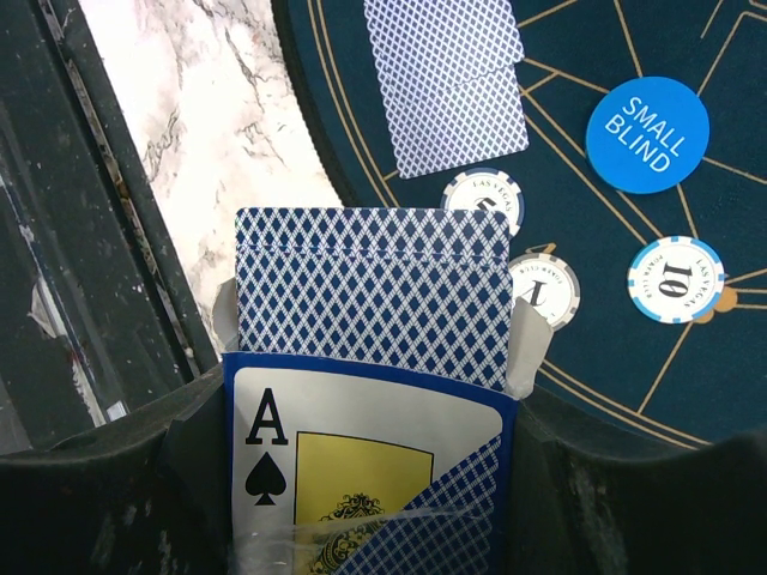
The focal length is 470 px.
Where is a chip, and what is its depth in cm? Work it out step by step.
Location: (677, 272)
Endpoints: (628, 279), (724, 279)
Span in the image = 724 − 628 = 96 px
True span ≈ 4.1 cm
Depth = focal length × true span ÷ span in the image = 470 × 4.1 ÷ 96 = 20.1 cm
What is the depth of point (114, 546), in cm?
6.6
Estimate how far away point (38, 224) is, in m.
0.285
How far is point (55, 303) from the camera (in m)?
0.288
